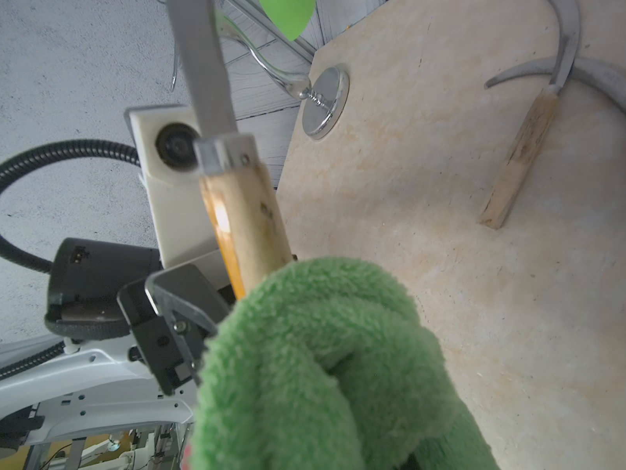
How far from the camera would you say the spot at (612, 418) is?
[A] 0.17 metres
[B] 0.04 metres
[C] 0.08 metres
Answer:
A
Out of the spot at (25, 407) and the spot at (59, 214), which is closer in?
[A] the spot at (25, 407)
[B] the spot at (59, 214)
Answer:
A
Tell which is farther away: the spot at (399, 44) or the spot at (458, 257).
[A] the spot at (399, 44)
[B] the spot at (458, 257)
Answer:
A
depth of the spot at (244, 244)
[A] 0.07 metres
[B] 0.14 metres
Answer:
A
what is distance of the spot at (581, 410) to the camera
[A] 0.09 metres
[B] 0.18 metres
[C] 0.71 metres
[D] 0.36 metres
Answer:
B
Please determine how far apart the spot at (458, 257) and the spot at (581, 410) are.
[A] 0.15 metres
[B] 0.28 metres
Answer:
A
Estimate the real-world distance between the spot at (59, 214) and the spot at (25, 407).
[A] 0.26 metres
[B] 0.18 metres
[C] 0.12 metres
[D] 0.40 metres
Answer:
D
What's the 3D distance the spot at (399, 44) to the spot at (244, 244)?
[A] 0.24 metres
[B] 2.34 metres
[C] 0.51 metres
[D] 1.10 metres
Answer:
C
